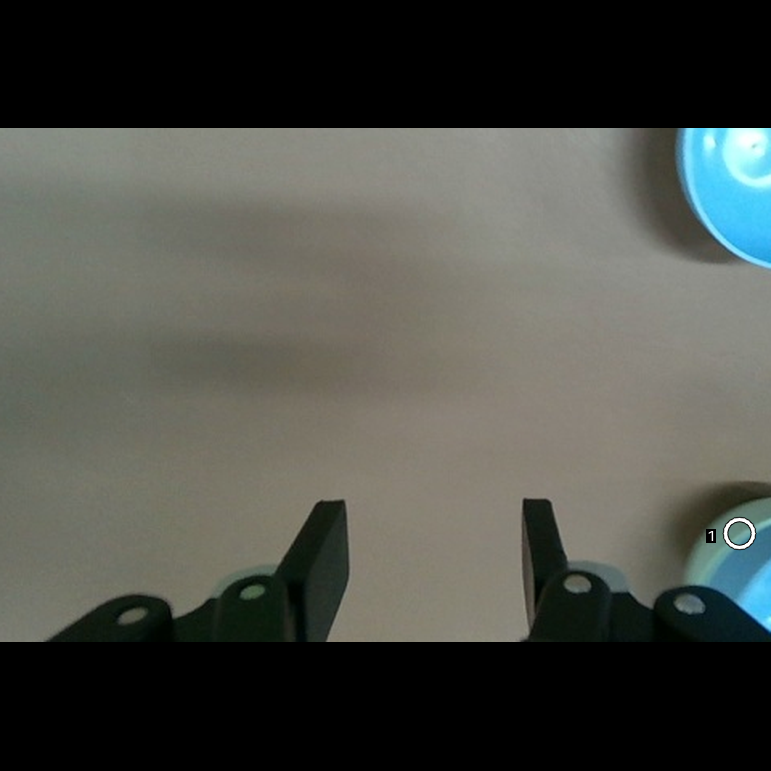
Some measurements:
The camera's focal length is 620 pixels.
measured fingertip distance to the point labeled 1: 29.4 cm
